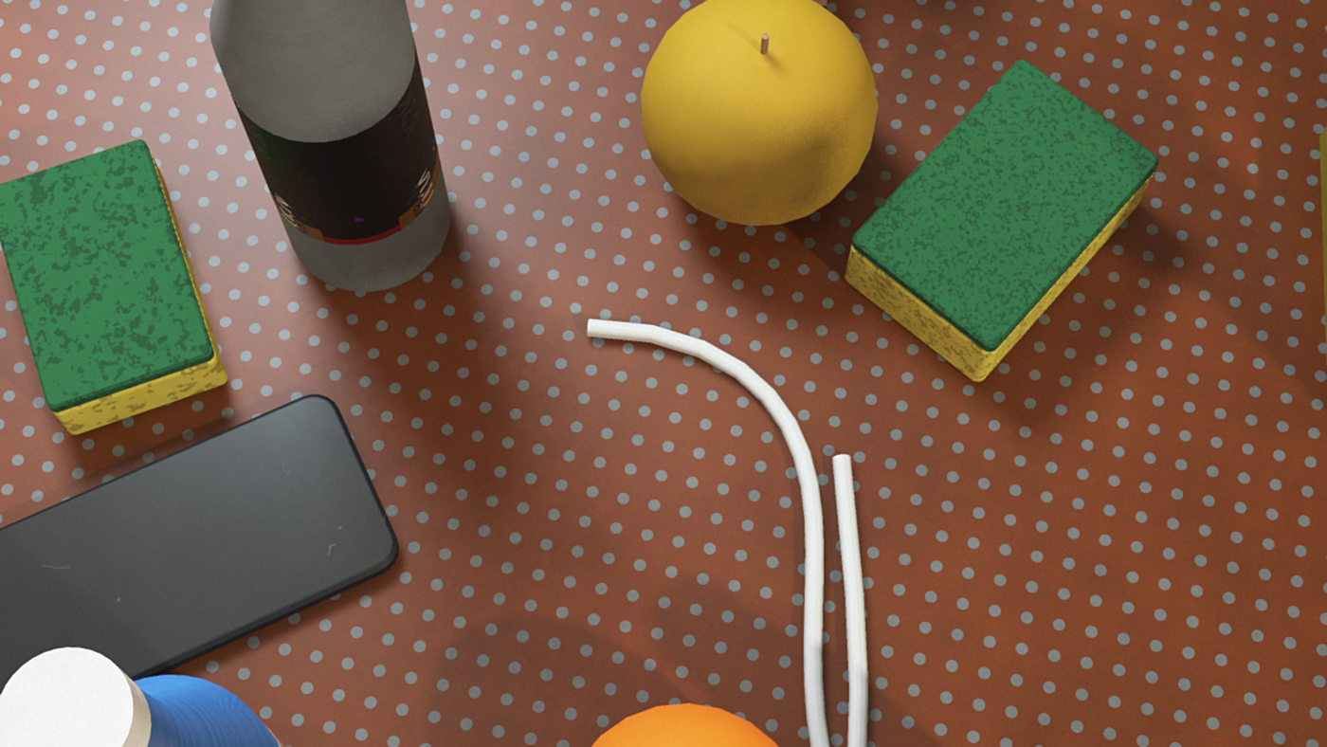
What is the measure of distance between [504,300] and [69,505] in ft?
0.55

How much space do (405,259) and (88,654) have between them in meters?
0.29

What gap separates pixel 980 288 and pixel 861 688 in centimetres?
14.3

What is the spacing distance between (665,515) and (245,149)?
0.21 meters

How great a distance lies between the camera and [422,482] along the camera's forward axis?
27.63 inches

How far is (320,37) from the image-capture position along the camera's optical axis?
0.58 m

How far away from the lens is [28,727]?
1.438ft

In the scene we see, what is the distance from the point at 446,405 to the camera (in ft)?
2.34

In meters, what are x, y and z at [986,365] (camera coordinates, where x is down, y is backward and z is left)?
(-0.003, -0.699, -0.112)

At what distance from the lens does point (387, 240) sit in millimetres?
694

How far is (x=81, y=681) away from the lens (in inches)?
17.41

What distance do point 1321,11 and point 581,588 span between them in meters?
0.36

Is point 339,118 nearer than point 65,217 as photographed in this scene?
Yes

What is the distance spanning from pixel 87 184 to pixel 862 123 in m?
0.27

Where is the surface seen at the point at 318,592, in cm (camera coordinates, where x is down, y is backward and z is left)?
(7.4, -67.9, 11.7)

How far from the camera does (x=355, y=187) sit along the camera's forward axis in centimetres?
65.2

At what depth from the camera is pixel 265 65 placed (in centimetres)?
59.0

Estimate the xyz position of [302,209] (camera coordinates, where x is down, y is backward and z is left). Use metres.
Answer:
(-0.055, -0.670, 0.120)

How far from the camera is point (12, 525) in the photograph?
68.7 centimetres

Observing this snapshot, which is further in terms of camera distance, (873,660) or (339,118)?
(873,660)
